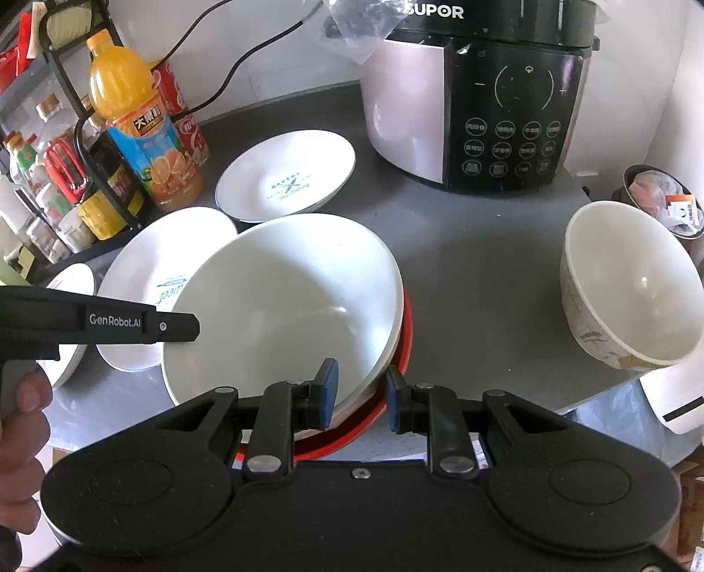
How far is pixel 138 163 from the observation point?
321mm

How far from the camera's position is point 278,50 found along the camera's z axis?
387 mm

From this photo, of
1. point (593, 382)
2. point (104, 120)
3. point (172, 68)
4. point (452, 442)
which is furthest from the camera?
point (172, 68)

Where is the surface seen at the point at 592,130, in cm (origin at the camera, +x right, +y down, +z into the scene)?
(53.0, -36.6, 54.3)

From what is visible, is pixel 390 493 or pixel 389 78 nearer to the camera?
pixel 390 493

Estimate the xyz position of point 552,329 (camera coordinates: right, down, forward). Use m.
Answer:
(0.168, 0.034, 0.249)

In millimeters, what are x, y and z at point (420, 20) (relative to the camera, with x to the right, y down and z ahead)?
(44, -196, 176)

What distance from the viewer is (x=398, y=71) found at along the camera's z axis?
23.6 cm

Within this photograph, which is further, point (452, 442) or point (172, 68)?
point (172, 68)

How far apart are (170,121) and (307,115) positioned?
0.22 meters

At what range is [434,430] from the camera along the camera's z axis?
0.07 metres

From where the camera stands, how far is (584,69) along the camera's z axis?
0.627 feet

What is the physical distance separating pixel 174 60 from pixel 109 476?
55.1cm

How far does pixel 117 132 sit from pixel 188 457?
1.325 ft

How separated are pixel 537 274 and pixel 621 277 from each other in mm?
88

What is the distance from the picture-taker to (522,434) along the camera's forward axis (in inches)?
2.42

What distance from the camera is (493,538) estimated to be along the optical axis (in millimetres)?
36

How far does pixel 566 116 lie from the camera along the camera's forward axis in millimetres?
220

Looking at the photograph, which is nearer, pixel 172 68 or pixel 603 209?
pixel 603 209

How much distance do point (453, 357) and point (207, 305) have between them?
0.19 m

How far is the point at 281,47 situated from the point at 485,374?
503 millimetres

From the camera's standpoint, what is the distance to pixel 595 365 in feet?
0.73

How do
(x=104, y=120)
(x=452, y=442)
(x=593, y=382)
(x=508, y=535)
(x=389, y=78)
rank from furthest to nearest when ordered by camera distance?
(x=104, y=120) → (x=389, y=78) → (x=593, y=382) → (x=452, y=442) → (x=508, y=535)
